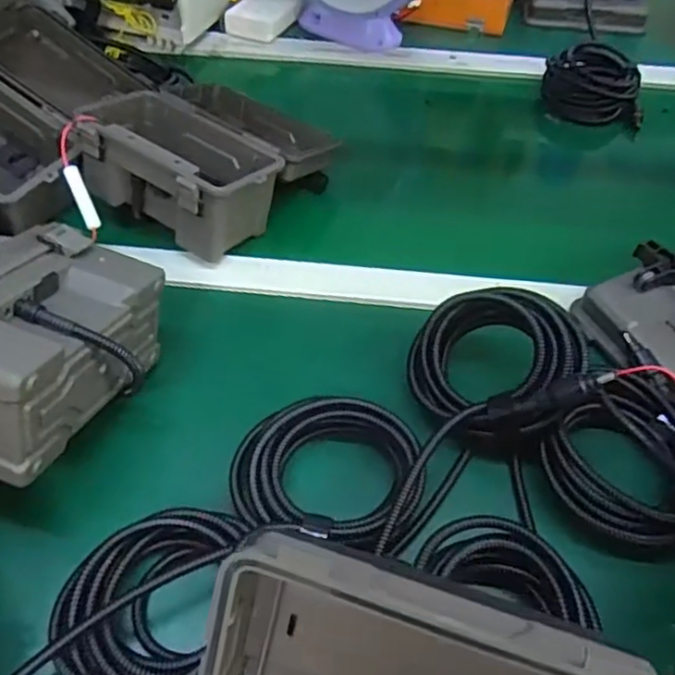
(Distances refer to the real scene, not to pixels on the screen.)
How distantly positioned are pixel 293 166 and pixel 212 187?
10.8 centimetres

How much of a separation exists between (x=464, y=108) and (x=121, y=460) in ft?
2.51

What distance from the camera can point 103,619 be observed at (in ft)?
1.25

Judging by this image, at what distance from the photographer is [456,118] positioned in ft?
3.34

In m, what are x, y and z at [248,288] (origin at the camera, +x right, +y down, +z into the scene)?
(-0.076, -0.041, 0.567)

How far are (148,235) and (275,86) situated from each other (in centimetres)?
44.9

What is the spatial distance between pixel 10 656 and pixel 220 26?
0.79 metres

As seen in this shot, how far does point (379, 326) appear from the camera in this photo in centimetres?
58.6

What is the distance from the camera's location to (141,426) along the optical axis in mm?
514

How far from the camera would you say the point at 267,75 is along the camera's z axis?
0.98m

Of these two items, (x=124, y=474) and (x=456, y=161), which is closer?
(x=124, y=474)

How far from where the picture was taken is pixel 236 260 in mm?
612

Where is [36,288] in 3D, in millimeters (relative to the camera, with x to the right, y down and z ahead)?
(-194, -32, 428)

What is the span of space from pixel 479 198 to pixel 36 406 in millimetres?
872

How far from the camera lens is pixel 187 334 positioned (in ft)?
1.76

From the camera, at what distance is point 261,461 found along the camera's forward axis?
443mm

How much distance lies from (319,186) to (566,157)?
562 millimetres

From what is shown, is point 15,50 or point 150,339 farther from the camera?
point 15,50

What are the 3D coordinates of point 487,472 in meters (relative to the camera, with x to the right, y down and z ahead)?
(0.118, 0.106, 0.521)

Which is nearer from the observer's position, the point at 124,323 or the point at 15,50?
the point at 124,323

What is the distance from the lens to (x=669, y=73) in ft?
2.92

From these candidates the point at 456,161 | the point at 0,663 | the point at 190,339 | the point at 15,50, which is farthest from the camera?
the point at 456,161

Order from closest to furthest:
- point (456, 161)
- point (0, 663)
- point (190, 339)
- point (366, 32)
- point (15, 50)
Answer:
point (0, 663) < point (190, 339) < point (15, 50) < point (366, 32) < point (456, 161)
